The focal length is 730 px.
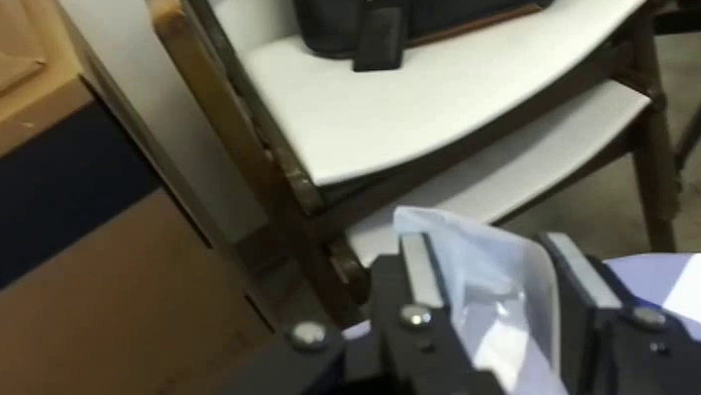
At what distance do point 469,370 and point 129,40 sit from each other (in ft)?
3.59

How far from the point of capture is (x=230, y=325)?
1.14 metres

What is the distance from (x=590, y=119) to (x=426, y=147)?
270 mm

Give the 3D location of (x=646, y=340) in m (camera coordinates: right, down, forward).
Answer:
(0.049, 0.024, 0.121)

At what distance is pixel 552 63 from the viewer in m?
0.86

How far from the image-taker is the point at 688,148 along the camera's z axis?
129.2 centimetres

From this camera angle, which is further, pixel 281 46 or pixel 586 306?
pixel 281 46

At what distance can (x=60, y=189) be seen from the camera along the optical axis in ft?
2.85

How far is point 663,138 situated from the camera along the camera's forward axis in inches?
41.08

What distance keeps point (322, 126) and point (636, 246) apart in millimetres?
709

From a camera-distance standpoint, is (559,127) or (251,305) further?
(251,305)

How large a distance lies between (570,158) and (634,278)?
0.54 m

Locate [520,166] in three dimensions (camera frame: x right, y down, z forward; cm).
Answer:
(22.4, -4.1, 95.7)

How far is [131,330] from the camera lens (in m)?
1.05

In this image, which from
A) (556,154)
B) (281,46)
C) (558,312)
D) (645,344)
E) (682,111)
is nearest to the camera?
(645,344)

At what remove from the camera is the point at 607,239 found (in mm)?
1364

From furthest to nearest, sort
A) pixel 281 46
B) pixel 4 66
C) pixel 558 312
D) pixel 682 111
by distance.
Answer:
1. pixel 682 111
2. pixel 281 46
3. pixel 4 66
4. pixel 558 312

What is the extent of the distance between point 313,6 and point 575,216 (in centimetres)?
71.6

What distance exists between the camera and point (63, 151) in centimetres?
84.5

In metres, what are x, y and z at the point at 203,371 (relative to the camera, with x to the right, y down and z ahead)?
(-0.237, 0.280, 1.164)

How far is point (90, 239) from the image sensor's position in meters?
0.93

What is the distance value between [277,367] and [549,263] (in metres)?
0.07
